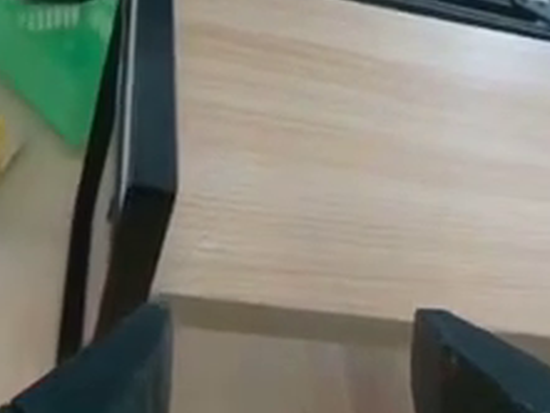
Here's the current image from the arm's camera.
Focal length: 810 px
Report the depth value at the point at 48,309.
The depth is 368 millimetres.
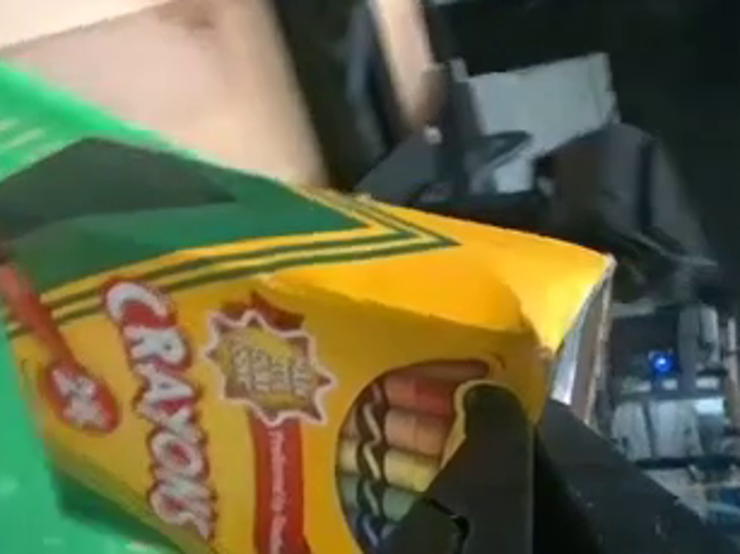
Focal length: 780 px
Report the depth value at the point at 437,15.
The depth is 533 millimetres.
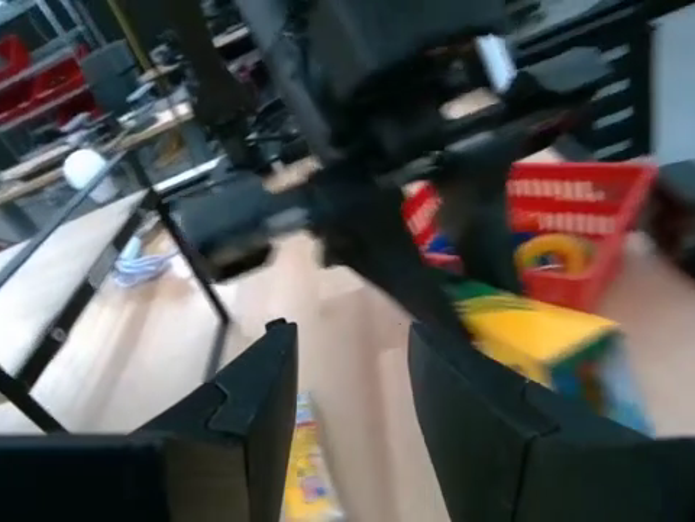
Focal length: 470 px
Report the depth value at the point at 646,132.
The depth is 694 millimetres.
